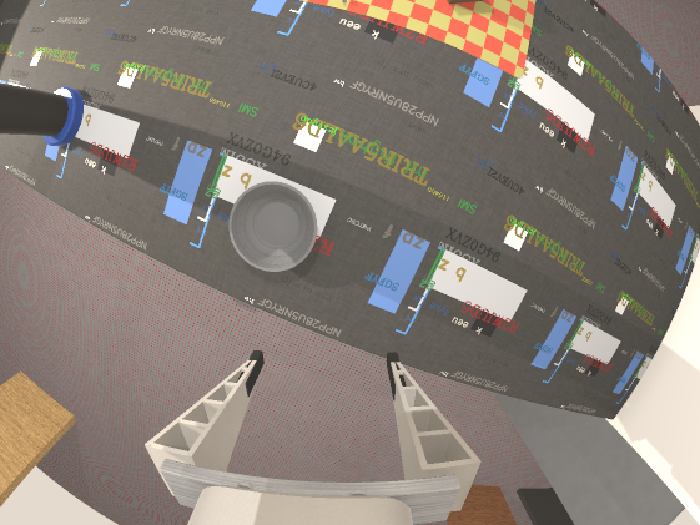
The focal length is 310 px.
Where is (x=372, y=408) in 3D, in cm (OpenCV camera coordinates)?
(11.5, 74.0, 147.2)

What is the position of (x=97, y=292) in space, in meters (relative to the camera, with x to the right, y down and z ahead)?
(-1.349, 0.169, 1.297)

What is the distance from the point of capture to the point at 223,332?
1.35 m

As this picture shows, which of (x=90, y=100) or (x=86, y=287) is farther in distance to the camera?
(x=86, y=287)

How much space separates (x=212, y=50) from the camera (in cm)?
29.0

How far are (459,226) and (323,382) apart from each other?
1265mm

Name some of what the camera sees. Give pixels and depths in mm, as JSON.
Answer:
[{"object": "bowl", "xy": [272, 226], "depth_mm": 341}]

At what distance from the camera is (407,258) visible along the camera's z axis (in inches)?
14.06

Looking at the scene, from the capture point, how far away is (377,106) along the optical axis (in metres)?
0.31

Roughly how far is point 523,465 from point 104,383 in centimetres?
287.4

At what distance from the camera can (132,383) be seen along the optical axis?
143.6 cm

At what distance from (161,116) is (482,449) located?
2.14 metres

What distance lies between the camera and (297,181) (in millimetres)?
333

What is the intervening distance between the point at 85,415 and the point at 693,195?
10.327ft

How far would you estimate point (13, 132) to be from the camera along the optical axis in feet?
0.65

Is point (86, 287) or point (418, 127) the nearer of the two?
point (418, 127)

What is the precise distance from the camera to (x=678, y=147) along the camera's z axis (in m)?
0.32

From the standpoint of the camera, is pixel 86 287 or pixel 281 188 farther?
pixel 86 287
